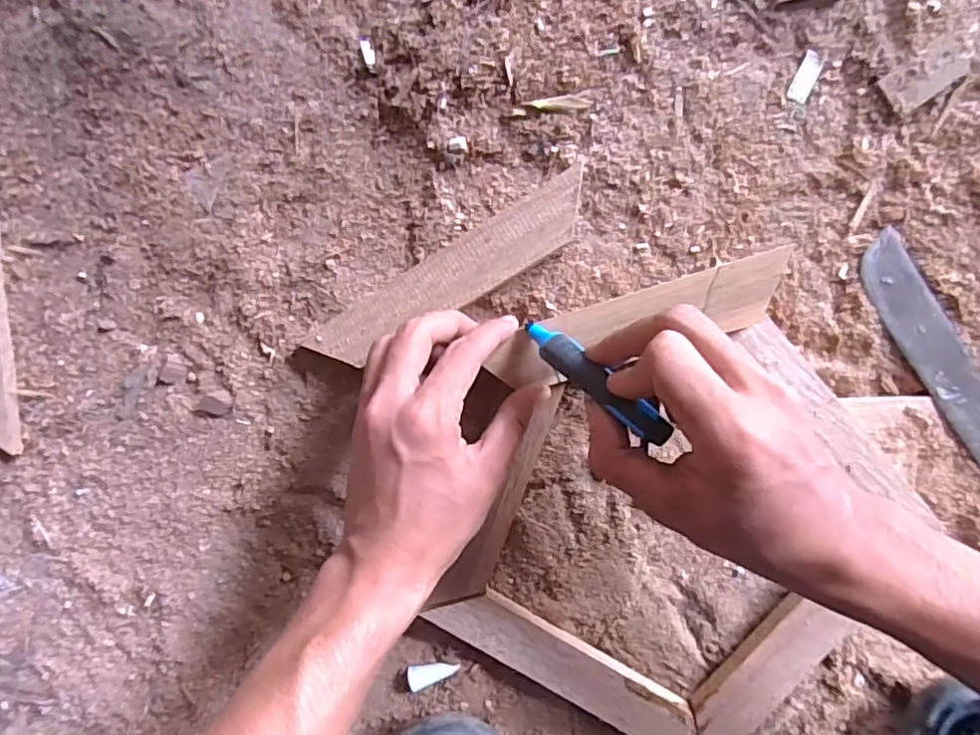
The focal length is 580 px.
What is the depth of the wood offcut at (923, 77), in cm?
31.9
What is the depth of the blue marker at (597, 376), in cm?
29.3
